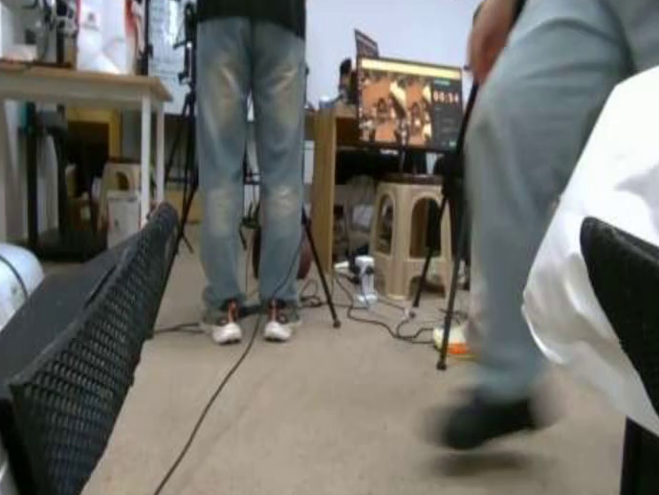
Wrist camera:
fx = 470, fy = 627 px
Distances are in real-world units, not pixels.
Question: Give an estimate of the distance between pixel <305, 320> and pixel <229, 123>.
Answer: 2.4 feet.

Question: Give an estimate of the distance between pixel <176, 297> and pixel <218, 202>.
Answer: 2.5 feet.

Question: Give an estimate of the distance between pixel <148, 451> and pixel <396, 92>.
Answer: 5.8 feet.

Question: Is it pixel <247, 38> or pixel <396, 92> that's farther from the camera?
Answer: Pixel <396, 92>.

Question: Less than 10 feet between the lens and pixel <305, 320>?
Answer: Yep.

Question: Which is more close to camera, pixel <229, 123> or pixel <176, 297>?
Answer: Pixel <229, 123>.

Question: For this image, determine the depth of pixel <218, 202>.
Answer: 5.3 feet.

Question: Estimate the distance between the camera and pixel <148, 451>.
Answer: 3.4 feet.

